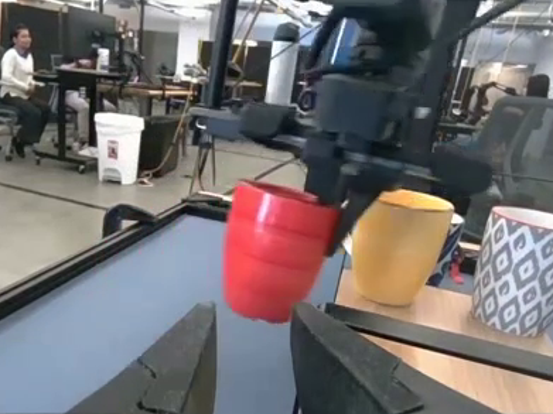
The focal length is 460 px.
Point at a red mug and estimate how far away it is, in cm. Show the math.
Location: (279, 252)
Endpoints: (253, 319), (291, 188)
Apparent span = √((291 − 253)² + (319 − 188)²) = 136 px
Real span ≈ 11.2 cm
Depth = focal length × real span ÷ apparent span = 460 × 11.2 ÷ 136 = 37.9 cm
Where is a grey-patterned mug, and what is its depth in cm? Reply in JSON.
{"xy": [528, 266], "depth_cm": 39.6}
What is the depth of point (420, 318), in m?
0.437
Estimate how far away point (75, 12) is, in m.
3.577
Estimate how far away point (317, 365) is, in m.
0.086
